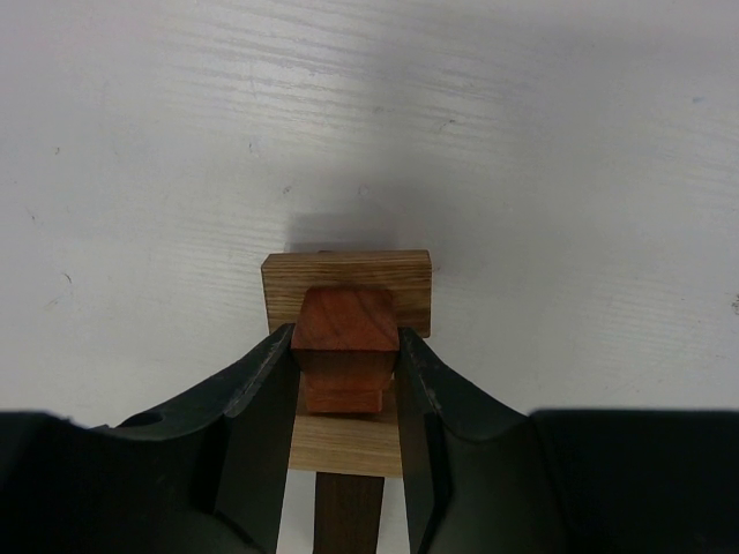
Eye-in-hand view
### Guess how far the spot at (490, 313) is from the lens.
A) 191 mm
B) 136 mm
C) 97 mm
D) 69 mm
A)

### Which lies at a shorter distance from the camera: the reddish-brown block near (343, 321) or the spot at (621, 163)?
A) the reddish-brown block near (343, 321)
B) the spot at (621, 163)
A)

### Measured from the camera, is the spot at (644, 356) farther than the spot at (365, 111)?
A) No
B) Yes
B)

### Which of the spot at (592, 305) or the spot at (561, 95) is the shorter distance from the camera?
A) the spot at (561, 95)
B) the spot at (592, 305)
A)

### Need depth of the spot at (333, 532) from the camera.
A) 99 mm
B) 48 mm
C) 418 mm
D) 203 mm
D)

